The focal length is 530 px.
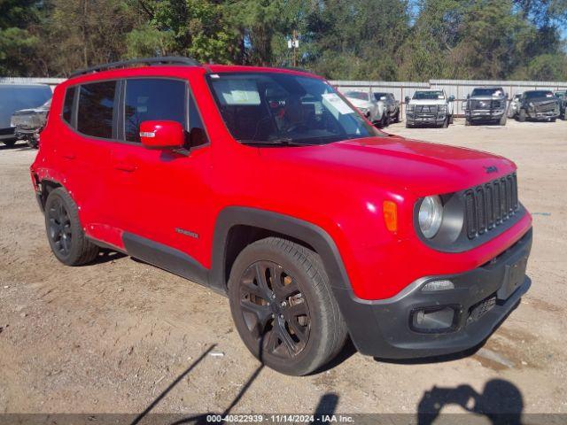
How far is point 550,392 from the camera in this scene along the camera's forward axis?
295 cm

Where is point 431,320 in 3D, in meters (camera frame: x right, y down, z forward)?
(0.76, 0.55, 2.73)

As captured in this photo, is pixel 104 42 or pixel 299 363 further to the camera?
pixel 104 42

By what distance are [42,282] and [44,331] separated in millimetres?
1129

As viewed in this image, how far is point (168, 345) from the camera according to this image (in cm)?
357

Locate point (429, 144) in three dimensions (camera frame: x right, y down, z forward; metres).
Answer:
(1.03, -0.48, 3.78)

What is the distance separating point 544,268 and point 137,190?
3.67 meters

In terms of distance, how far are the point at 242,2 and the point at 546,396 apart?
2967cm

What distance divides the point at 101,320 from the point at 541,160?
11.1 m

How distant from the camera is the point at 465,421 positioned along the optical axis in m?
2.73

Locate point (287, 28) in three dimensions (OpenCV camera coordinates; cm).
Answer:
(29, -1346, 3900)

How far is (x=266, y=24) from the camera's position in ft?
100

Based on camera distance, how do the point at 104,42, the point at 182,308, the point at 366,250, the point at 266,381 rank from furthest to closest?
1. the point at 104,42
2. the point at 182,308
3. the point at 266,381
4. the point at 366,250

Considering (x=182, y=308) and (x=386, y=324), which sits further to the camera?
(x=182, y=308)

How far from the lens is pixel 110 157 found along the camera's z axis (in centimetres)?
418

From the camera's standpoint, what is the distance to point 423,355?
2775 millimetres

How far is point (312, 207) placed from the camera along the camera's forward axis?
2775 millimetres

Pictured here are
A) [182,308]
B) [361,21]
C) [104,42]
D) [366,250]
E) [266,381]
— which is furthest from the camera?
[361,21]

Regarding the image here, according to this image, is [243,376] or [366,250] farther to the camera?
[243,376]

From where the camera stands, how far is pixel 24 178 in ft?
36.2

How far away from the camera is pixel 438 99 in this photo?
82.1 ft

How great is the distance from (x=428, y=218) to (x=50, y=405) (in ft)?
7.47

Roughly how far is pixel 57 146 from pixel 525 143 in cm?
1497
